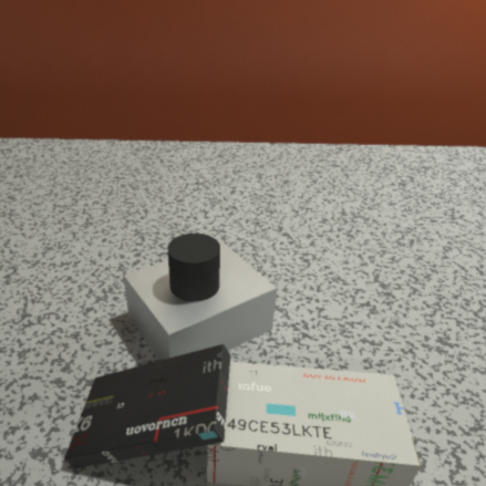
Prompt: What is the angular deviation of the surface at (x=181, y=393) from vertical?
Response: 64°

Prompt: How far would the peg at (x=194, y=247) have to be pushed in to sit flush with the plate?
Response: 1.1 in

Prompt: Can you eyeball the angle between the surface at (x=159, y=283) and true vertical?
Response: 90°

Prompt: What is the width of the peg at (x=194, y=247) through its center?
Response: 1.2 in

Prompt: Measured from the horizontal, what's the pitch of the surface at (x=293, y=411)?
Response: 0°

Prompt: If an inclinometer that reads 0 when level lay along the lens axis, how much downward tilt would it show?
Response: 33°

